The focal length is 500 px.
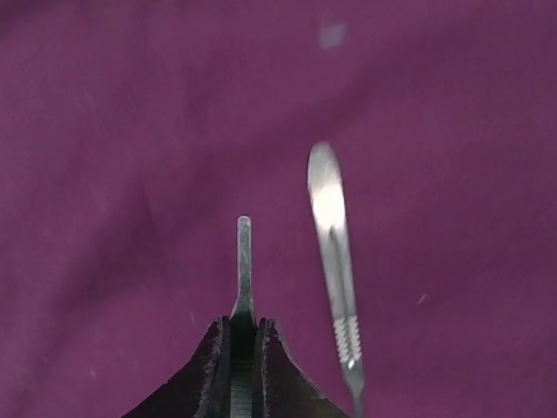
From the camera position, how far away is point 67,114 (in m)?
0.175

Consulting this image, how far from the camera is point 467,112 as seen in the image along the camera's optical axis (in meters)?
0.179

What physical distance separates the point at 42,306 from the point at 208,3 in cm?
13.3

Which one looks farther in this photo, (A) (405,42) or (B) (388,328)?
(B) (388,328)

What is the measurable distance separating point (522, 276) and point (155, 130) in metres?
0.155

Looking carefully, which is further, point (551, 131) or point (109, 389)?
point (109, 389)

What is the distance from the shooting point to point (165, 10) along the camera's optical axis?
0.165 m

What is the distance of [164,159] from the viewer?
18.0 centimetres

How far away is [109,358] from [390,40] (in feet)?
0.547

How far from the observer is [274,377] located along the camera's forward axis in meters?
0.095

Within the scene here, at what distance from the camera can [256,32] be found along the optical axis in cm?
16.8

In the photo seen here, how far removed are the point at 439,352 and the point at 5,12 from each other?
0.680ft

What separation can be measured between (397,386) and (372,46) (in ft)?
0.466

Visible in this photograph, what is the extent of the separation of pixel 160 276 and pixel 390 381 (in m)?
0.110

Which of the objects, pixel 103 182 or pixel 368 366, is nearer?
pixel 103 182

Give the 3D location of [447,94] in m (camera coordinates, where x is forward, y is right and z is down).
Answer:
(0.177, 0.059, -0.040)

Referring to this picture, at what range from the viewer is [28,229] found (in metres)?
0.188

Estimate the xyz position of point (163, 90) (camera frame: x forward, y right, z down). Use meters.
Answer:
(0.173, -0.040, -0.040)

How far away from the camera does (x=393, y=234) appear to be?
193mm

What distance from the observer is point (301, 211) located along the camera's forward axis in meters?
0.189

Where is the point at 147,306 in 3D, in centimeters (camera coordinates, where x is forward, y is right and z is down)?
(19.9, -5.3, 4.0)
